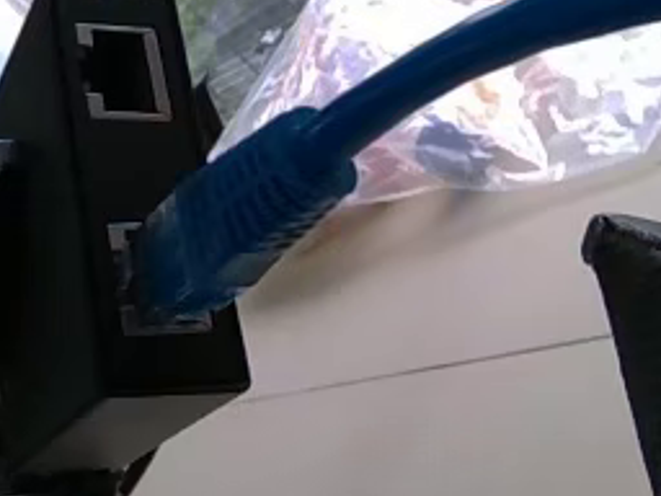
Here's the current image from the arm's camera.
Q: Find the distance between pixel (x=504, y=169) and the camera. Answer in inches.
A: 20.7 inches, roughly.
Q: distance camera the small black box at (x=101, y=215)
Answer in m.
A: Somewhere near 0.119 metres.
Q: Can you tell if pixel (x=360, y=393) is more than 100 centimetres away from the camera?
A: No.
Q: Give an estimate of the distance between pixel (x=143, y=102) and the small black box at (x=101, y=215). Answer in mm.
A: Best guess: 19 millimetres.
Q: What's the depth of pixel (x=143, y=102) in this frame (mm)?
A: Approximately 131 millimetres.
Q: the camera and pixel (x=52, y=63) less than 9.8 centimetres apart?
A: No.
